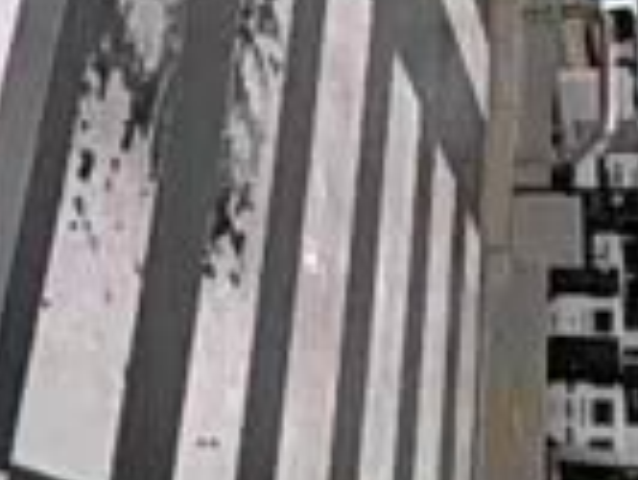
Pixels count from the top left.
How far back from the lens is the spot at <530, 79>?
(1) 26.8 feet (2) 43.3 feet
1
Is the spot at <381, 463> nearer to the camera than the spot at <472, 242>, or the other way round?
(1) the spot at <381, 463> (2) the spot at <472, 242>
1
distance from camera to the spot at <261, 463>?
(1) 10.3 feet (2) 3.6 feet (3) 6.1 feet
1
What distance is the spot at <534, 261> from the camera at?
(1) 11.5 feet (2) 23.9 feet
2
